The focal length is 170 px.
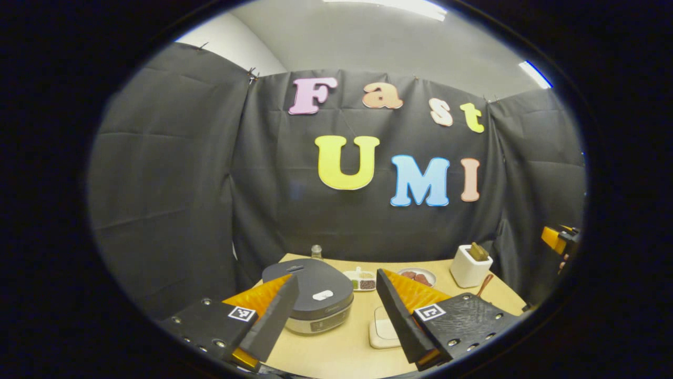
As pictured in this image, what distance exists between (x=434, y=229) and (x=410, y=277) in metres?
0.376

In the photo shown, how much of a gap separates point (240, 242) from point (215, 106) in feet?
3.397

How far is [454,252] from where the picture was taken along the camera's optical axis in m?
0.892

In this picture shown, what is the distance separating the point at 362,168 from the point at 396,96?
0.566m

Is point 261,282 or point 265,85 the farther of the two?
point 265,85

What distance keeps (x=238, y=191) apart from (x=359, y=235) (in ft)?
2.703

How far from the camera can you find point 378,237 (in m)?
0.928

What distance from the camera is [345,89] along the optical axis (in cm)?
85.6

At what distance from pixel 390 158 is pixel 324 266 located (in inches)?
28.26

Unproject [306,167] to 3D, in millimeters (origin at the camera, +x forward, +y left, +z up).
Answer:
(943, 189, 177)

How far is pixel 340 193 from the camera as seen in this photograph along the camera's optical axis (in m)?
0.936

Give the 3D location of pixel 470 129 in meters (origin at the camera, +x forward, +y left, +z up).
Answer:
(0.794, -0.892, 0.500)

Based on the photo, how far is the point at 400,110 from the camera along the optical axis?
0.841 metres

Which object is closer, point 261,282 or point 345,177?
point 261,282

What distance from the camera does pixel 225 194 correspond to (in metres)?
0.862

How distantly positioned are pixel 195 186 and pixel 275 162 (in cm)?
51.4

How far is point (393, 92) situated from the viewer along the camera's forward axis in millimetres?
812

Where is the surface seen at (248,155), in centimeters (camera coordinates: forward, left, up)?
(92.5, 57.6, 28.5)

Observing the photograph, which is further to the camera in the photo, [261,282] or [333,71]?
[333,71]

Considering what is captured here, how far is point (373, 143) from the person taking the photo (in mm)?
893

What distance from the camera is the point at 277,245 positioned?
100.4 centimetres
